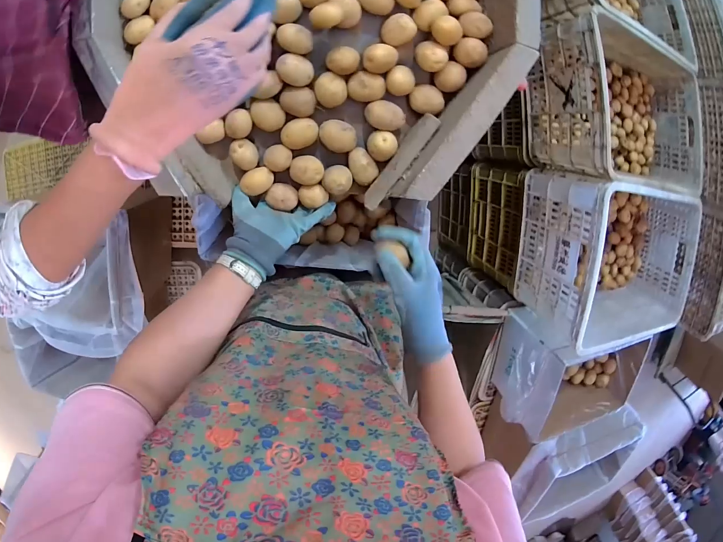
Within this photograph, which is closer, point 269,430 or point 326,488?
point 326,488

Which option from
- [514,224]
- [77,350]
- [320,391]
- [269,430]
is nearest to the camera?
[269,430]

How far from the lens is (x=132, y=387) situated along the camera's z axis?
30.5 cm

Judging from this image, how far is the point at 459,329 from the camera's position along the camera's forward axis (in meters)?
1.002

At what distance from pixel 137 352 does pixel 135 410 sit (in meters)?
0.098

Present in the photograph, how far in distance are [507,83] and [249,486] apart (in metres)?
0.504

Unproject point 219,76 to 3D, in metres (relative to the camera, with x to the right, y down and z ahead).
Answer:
(-0.084, -0.124, 0.183)

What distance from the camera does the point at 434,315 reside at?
1.441ft

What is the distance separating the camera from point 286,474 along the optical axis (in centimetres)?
22.7

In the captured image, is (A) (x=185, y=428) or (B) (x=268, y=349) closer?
(A) (x=185, y=428)

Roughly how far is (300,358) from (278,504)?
8.37 inches

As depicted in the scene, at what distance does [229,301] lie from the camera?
41.0cm

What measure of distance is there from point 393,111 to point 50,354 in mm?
1207

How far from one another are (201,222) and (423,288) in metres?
0.435

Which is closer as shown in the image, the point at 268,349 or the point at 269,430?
the point at 269,430

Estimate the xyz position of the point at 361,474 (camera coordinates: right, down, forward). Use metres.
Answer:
(0.007, 0.166, 0.253)

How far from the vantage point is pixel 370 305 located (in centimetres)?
69.7

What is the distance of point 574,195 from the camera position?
615 mm

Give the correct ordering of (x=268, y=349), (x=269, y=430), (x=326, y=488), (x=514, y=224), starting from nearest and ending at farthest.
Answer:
(x=326, y=488), (x=269, y=430), (x=268, y=349), (x=514, y=224)

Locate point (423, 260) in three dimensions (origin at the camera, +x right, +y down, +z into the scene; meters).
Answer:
(0.078, -0.013, 0.435)

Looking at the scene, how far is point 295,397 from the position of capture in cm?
31.3

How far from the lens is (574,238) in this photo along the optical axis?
2.103ft

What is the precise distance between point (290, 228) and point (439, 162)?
0.749 feet
